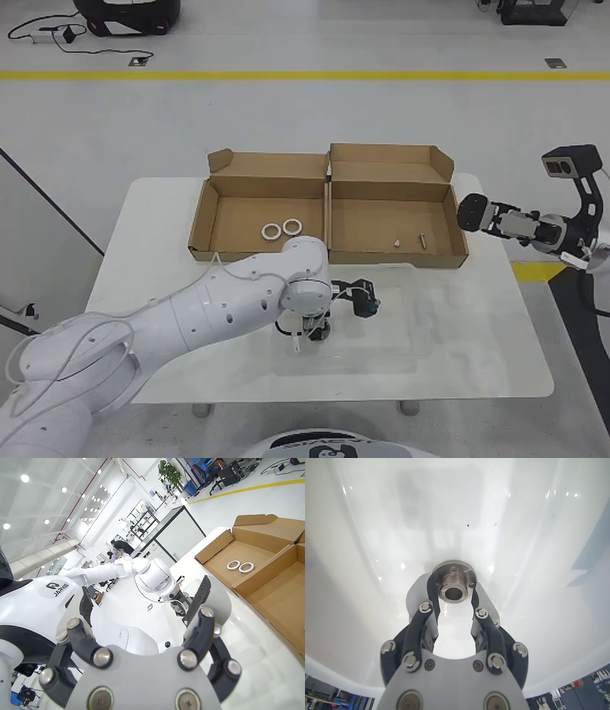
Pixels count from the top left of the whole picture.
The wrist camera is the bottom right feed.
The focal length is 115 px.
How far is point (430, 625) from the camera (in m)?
0.09
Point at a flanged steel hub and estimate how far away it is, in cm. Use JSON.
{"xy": [454, 592], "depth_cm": 13.1}
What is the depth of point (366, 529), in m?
0.10
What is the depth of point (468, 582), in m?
0.13
